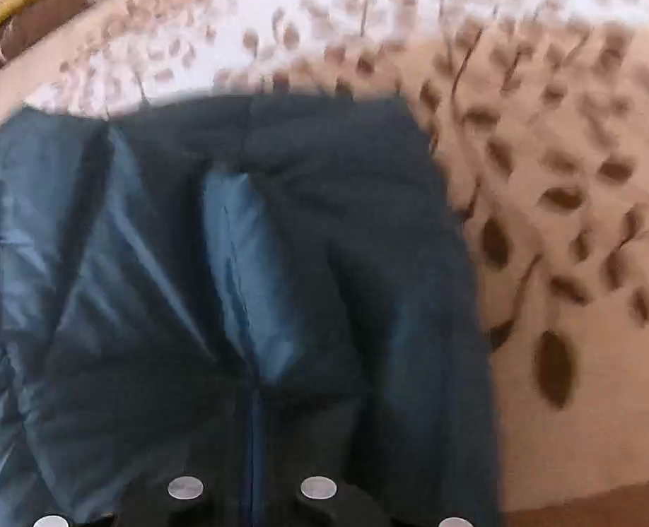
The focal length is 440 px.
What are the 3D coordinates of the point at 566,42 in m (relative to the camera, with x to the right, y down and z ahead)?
(0.196, -0.174, 0.272)

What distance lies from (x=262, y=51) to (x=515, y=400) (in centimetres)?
34.8

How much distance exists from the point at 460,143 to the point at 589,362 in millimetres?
145

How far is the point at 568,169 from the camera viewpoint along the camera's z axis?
220mm

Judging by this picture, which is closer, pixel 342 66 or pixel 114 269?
pixel 114 269

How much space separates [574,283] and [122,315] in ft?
0.65

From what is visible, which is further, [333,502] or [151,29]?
[151,29]

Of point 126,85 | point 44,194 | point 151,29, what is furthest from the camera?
point 151,29

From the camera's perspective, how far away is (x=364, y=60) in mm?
316

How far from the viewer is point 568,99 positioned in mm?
244

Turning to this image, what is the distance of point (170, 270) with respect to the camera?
124 millimetres

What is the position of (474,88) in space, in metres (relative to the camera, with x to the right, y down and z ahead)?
(0.105, -0.119, 0.270)

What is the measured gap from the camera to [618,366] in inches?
6.48

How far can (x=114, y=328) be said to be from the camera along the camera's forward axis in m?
0.12

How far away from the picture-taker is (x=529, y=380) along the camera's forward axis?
0.578 feet

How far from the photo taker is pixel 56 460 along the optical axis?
99 mm

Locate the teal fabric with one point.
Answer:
(203,286)
